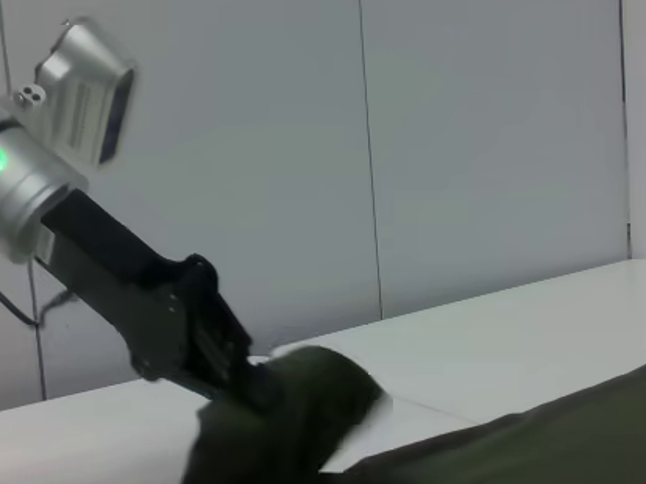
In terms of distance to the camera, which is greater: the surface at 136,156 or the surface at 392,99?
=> The surface at 392,99
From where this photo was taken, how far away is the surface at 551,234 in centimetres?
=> 122.6 cm
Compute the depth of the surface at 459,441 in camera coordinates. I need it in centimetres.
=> 65.5 cm
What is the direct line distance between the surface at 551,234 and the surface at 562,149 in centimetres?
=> 11.0 cm
